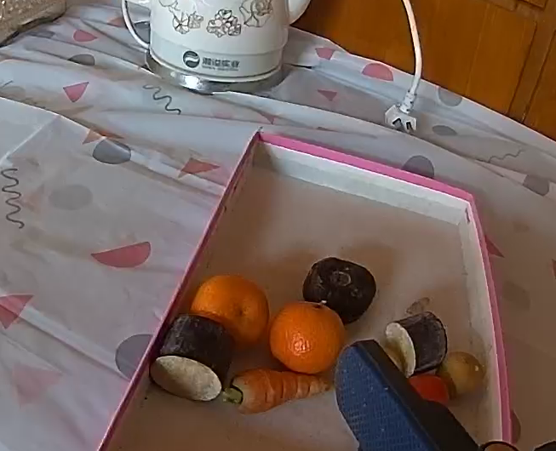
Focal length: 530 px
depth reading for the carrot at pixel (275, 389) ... 0.24 metres
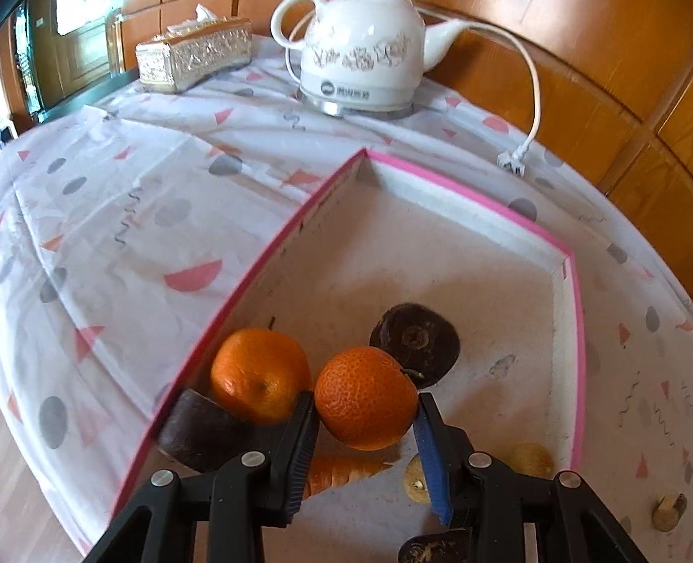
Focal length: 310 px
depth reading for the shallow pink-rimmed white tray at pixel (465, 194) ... 0.21 metres
